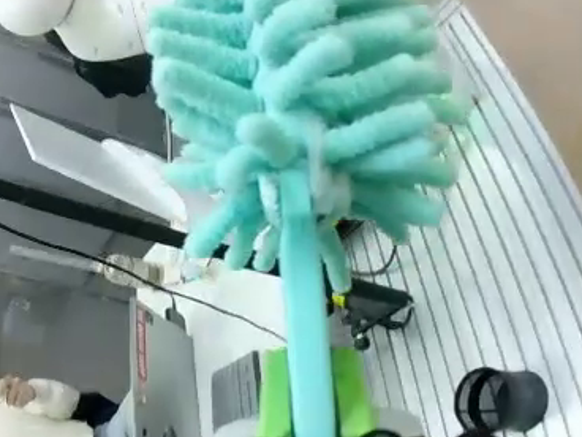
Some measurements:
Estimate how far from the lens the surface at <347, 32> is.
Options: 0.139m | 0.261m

0.139m

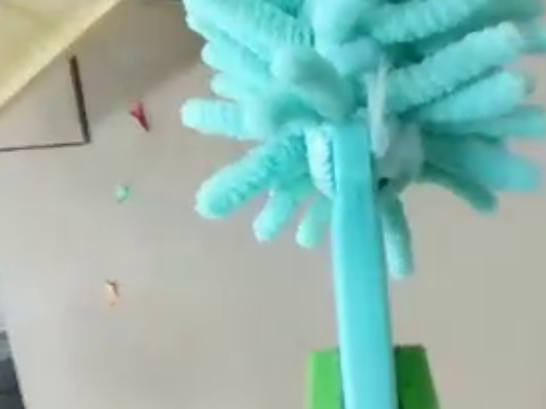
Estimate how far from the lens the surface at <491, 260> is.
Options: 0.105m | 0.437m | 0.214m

0.437m

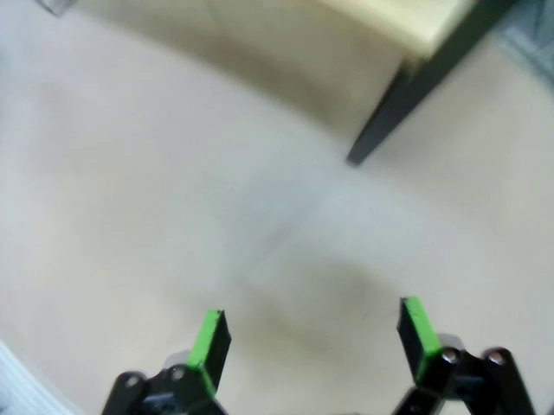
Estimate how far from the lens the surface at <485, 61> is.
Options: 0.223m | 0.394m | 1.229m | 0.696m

0.223m

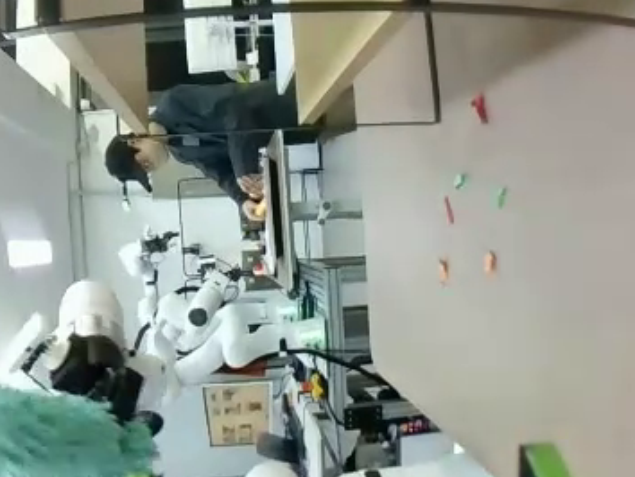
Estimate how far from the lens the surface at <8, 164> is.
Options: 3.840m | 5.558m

3.840m

